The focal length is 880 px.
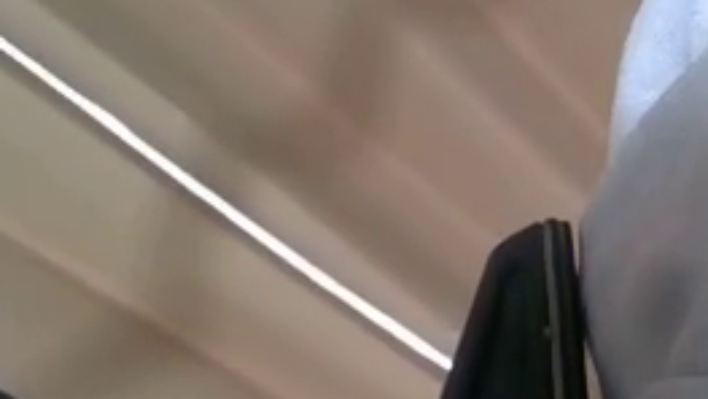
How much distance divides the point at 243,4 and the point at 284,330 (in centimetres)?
24.8

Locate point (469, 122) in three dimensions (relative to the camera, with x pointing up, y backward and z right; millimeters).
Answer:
(62, -708, 94)

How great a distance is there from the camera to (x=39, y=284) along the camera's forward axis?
0.644 metres

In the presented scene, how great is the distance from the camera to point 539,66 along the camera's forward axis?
2.338 feet

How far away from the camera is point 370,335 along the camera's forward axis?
0.734 meters

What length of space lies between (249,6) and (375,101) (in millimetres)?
113

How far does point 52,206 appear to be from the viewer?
626 millimetres

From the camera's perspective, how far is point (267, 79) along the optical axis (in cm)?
65.0

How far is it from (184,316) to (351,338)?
0.441 ft

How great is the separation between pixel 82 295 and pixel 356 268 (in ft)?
0.660

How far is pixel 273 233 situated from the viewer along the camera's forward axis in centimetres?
68.4

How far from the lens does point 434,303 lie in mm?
749

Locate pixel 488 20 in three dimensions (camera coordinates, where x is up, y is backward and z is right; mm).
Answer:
(140, -688, 106)

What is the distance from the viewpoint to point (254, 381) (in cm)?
71.6

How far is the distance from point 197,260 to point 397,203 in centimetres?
15.9

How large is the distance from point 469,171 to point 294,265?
0.527 ft

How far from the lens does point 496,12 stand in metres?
0.688

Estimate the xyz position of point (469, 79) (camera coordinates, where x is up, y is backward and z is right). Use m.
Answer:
(0.095, -0.697, 0.093)
